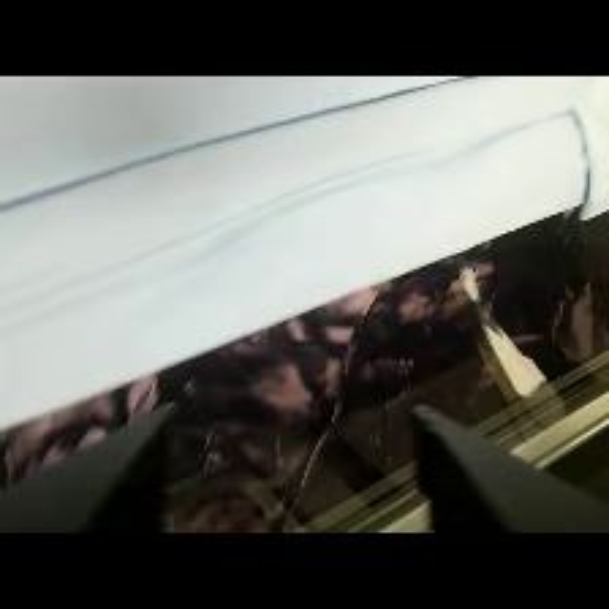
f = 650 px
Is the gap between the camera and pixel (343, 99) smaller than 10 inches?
No.
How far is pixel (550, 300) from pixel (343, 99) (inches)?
10.6
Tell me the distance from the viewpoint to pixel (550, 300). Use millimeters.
544
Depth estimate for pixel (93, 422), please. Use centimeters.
37.9
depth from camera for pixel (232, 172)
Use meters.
0.372
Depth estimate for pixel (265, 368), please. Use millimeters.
427
